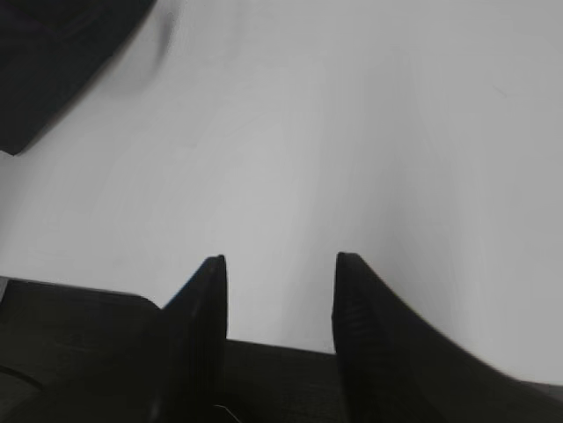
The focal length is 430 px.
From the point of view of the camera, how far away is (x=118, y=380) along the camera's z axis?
6.6cm

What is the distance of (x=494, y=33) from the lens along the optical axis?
0.439 m

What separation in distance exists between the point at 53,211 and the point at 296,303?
235 millimetres

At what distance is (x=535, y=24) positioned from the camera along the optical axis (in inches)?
17.32

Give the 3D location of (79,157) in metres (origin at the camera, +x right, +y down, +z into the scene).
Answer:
(-0.194, -0.036, 0.414)

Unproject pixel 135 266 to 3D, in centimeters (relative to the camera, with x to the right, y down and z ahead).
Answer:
(-12.6, 6.0, 36.7)

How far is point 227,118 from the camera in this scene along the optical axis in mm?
420

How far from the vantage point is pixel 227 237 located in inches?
14.64

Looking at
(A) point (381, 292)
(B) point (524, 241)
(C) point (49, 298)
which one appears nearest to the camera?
(A) point (381, 292)

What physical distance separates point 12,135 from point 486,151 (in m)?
0.429

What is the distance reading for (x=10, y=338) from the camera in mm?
1222

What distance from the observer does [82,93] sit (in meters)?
0.441

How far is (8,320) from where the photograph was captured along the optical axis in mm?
1243

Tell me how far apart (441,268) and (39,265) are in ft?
1.106

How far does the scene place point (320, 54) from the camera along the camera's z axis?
443 mm

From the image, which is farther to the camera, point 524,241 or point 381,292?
point 524,241

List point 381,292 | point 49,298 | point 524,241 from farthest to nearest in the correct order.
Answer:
point 49,298 → point 524,241 → point 381,292

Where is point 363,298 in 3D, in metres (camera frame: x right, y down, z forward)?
(0.017, 0.022, 0.093)

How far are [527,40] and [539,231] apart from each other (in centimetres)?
20.2

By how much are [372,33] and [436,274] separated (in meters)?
0.253

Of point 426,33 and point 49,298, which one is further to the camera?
point 49,298

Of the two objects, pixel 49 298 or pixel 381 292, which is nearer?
pixel 381 292

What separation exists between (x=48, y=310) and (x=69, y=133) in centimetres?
101.3
